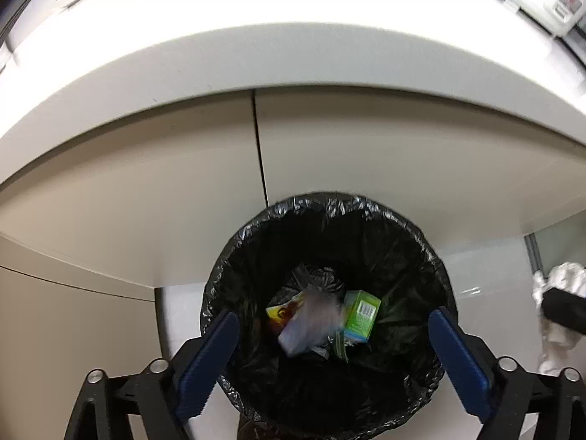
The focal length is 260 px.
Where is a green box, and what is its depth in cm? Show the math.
Pixel: (361, 306)
Endpoints: (349, 338), (365, 292)
Apparent size = sqrt((365 - 349)^2 + (338 - 292)^2) = 49 px
Actual size: about 8.4 cm
Depth = focal length * actual size / apparent size = 260 * 8.4 / 49 = 44.6 cm
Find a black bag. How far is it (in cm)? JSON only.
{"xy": [377, 252], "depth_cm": 35.7}
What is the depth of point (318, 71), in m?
0.105
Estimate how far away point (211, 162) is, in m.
0.189
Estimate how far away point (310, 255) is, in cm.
38.4
